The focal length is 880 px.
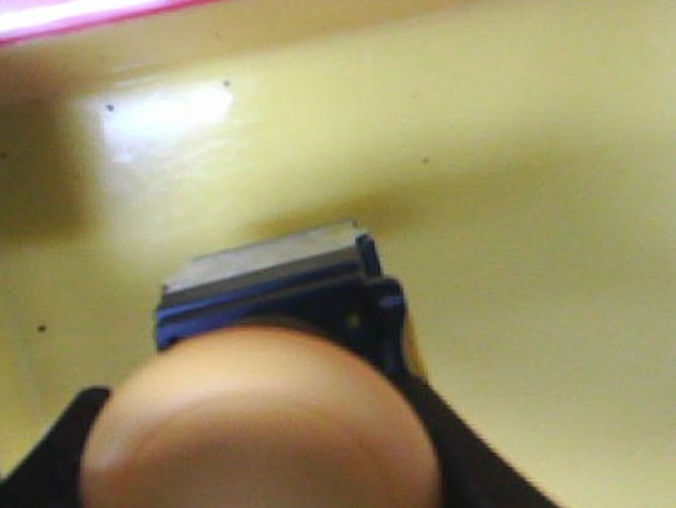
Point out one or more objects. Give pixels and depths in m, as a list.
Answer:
- yellow tray (571, 216): 0.184 m
- yellow button (263, 491): 0.090 m

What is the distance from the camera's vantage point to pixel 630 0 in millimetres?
173

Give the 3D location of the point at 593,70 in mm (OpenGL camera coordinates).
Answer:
(49, 36, -176)

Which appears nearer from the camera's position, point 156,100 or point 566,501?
point 156,100

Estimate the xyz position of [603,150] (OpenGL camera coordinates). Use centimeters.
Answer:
(5.2, 2.1, -18.0)

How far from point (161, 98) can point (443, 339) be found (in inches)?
3.04

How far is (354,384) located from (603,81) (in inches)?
4.18

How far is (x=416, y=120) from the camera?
0.580ft

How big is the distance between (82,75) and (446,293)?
87 mm

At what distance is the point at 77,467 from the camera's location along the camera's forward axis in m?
0.09

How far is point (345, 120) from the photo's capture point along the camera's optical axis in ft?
0.58

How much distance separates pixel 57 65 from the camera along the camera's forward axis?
0.542 ft

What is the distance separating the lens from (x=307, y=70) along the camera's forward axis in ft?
0.57

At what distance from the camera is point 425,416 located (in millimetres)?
104

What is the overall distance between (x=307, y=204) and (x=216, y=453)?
95 mm

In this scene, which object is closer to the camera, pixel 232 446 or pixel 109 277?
pixel 232 446

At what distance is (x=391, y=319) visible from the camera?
11.9 cm

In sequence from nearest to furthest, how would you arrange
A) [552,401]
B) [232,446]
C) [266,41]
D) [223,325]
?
[232,446]
[223,325]
[266,41]
[552,401]
